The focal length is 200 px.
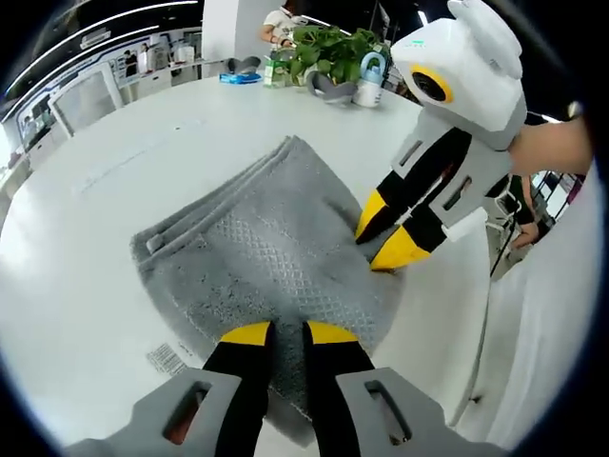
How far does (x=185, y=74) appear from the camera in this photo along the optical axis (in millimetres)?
2493

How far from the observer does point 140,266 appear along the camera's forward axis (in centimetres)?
10.5

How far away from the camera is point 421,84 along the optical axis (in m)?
0.075

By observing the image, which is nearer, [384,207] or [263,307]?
[263,307]

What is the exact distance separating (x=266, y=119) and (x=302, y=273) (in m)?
0.342

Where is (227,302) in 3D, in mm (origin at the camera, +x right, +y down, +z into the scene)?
(-42, 43, 113)

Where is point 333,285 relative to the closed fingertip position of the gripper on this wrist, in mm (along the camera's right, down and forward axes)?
(27, -14, 6)

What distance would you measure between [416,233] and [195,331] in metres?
0.149

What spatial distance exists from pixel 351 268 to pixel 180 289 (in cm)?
12.0

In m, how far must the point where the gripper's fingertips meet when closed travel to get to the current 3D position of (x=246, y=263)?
0.043

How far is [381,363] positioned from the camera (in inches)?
4.74

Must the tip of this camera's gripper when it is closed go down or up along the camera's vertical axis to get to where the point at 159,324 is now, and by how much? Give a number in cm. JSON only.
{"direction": "down", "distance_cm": 2.1}

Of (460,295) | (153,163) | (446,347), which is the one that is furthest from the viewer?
(153,163)

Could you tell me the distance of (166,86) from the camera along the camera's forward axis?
155.5 cm

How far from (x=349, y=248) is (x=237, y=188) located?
105 mm

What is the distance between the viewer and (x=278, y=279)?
12.9cm

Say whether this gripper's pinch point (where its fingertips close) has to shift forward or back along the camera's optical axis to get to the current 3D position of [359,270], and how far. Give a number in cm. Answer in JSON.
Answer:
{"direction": "forward", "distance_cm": 2.2}

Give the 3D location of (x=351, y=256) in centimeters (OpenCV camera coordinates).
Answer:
(4.3, 2.0, 15.3)

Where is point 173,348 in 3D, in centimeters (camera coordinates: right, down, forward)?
(-8.9, 8.5, 10.7)

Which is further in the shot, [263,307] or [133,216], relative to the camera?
[133,216]

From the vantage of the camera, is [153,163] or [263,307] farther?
[153,163]

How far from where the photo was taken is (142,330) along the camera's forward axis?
0.108 m

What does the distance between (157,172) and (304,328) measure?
0.265 meters

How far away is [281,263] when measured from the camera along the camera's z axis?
13.4 cm

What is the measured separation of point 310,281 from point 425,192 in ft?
0.381

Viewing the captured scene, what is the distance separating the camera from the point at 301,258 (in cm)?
13.6

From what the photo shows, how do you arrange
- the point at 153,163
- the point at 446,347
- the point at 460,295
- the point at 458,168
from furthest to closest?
the point at 153,163, the point at 460,295, the point at 446,347, the point at 458,168
